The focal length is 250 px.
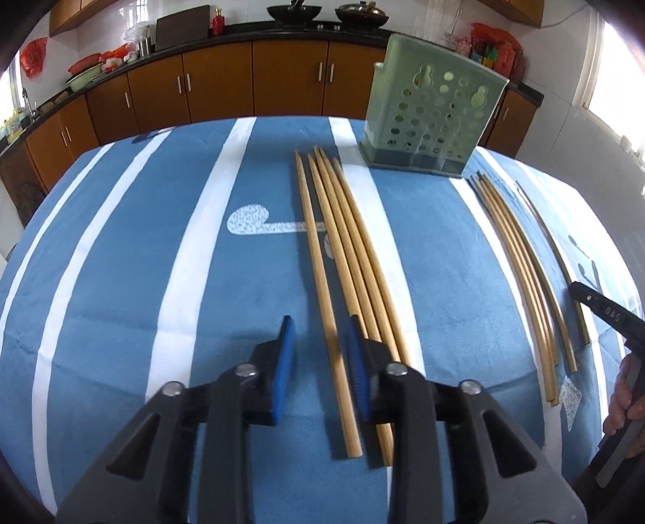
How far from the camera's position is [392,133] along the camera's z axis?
8.45 inches

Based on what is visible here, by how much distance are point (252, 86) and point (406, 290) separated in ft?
4.40

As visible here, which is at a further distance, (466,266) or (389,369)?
(466,266)

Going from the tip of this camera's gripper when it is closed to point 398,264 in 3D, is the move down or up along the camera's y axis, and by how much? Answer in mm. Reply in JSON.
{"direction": "up", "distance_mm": 34}

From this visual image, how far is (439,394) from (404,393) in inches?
0.63

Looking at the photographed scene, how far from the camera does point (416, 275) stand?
0.17 metres

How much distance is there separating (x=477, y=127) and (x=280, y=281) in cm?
25.6

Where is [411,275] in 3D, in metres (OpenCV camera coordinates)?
(0.062, 0.008, 0.165)

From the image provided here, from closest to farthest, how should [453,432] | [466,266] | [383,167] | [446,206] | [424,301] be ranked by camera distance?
[453,432] → [424,301] → [466,266] → [446,206] → [383,167]

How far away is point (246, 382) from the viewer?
0.227ft

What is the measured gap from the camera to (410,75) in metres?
0.16

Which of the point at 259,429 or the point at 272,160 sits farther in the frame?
the point at 272,160

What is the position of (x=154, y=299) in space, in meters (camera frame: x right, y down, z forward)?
(-0.110, 0.024, 0.134)

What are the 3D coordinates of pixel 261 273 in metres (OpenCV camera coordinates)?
(-0.039, 0.007, 0.155)

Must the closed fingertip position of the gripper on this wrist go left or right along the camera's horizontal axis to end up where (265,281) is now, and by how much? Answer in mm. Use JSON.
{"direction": "left", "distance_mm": 35}

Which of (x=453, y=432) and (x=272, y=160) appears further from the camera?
(x=272, y=160)

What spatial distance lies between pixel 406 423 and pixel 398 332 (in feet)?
0.28

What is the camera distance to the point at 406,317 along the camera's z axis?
0.14m

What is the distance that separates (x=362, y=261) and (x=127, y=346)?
0.16 metres

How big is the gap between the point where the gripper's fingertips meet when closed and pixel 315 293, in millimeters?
26

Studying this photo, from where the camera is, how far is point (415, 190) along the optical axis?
0.23m

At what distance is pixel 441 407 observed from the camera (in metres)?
0.07

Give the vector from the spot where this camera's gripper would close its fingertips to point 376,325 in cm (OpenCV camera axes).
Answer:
(3.1, 0.1, 0.5)

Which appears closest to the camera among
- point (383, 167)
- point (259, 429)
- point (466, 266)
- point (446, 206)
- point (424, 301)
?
point (259, 429)

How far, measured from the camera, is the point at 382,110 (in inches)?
7.68

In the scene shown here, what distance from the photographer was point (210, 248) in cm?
16.3

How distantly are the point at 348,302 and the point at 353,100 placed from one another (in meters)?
1.36
